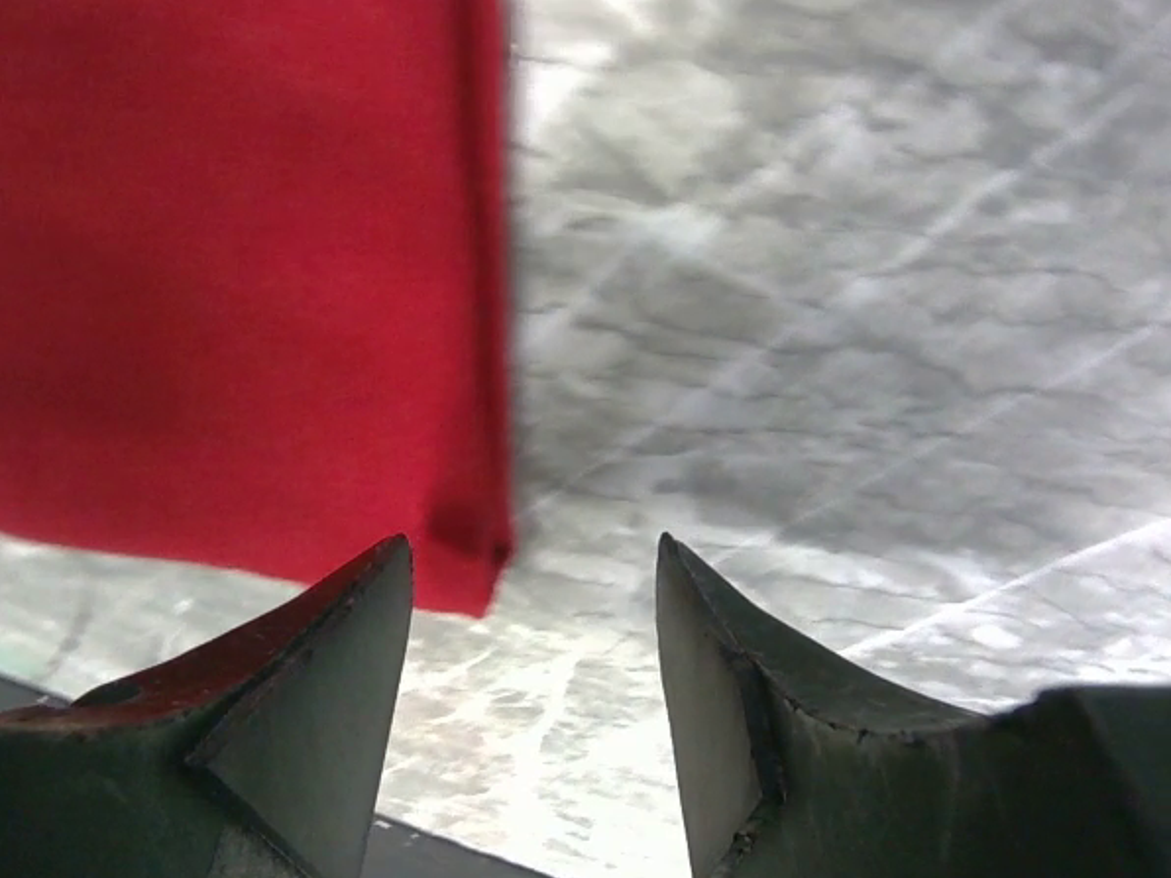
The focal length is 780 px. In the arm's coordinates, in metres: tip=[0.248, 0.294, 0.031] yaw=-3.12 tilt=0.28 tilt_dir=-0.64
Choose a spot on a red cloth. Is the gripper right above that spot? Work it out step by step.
Red cloth: at (213, 275)
Spot straight below the gripper: (553, 490)
Gap right in the picture: about -0.059 m
Gap up in the picture: about 0.048 m
Picture right, in the arm's axes = (cos(yaw), sin(yaw)) = (cos(-3.12), sin(-3.12)) = (-1.000, -0.022)
Picture up, in the arm's axes = (-sin(yaw), cos(yaw)) = (0.022, -1.000)
Move = gap right * picture right + gap up * picture up = -0.059 * (-1.000, -0.022) + 0.048 * (0.022, -1.000) = (0.060, -0.047) m
Target = tip + move = (0.248, 0.294) + (0.060, -0.047) = (0.308, 0.247) m
Distance to move = sqrt(0.060^2 + (-0.047)^2) = 0.076 m
Lined up (within 0.02 m)? 0.076 >= 0.02, so no
